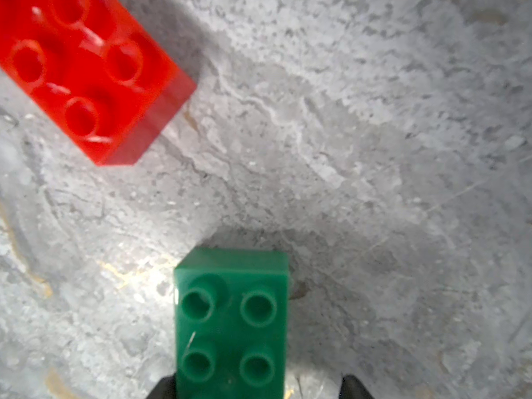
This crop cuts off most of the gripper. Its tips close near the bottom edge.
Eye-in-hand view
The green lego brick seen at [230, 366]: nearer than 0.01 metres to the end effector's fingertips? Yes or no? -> no
